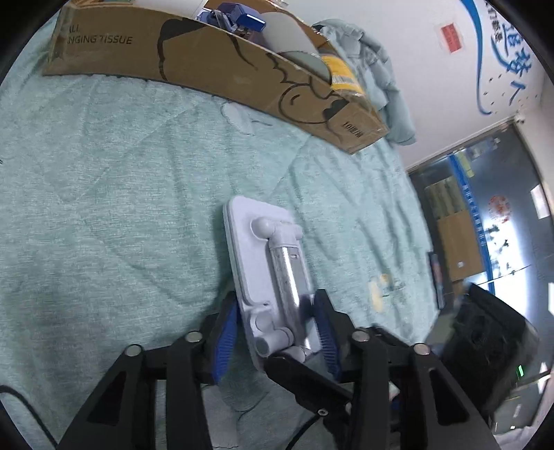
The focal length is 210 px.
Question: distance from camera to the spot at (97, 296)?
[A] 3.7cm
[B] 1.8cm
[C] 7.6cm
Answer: C

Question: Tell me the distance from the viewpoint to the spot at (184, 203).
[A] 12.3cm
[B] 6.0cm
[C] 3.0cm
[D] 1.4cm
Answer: A

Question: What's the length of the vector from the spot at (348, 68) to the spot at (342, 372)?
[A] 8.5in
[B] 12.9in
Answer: B

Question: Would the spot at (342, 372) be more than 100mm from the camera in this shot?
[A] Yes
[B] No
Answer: B

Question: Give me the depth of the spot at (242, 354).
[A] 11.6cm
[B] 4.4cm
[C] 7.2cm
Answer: A

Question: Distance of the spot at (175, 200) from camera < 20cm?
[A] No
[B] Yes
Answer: B

